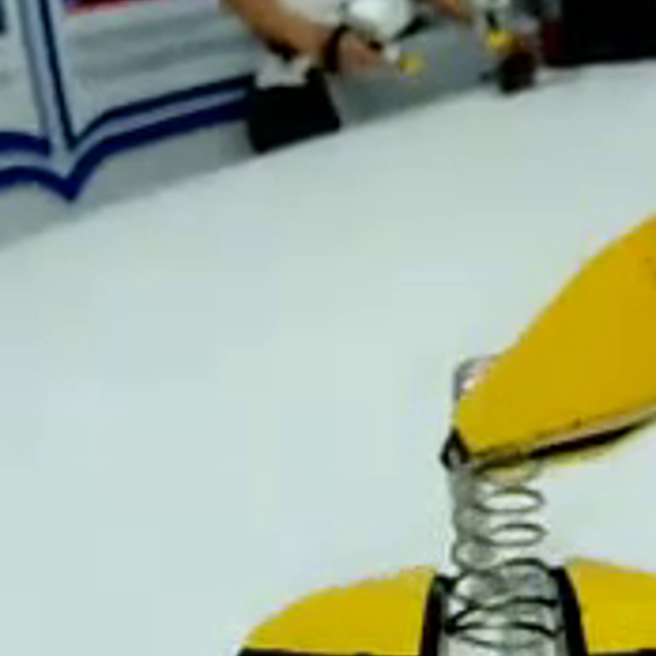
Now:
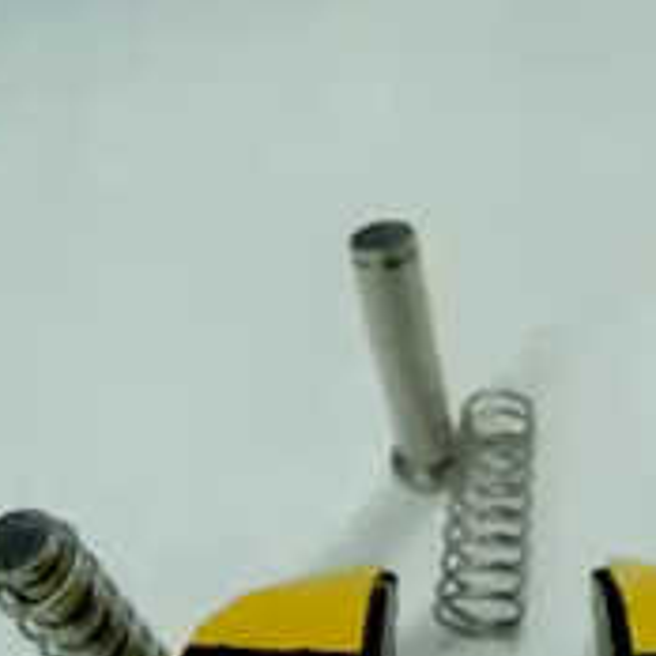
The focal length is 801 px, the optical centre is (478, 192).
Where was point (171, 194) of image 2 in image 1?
[284, 436]
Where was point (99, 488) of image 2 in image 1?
hidden
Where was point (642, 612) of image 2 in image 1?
[597, 613]
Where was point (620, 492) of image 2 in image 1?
hidden
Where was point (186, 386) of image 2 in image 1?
[328, 558]
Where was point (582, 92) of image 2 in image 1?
hidden
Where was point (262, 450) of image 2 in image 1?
hidden
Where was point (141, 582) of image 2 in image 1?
out of view
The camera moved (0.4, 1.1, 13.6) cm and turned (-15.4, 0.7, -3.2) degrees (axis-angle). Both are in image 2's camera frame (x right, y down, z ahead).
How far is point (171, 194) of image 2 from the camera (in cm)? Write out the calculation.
In image 1: (284, 436)
Lens distortion: too large to triangulate
Depth by eye ≈ 28.8 cm
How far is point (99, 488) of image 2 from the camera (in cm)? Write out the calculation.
In image 1: hidden, so can't triangulate
Depth by eye ≈ 16.2 cm
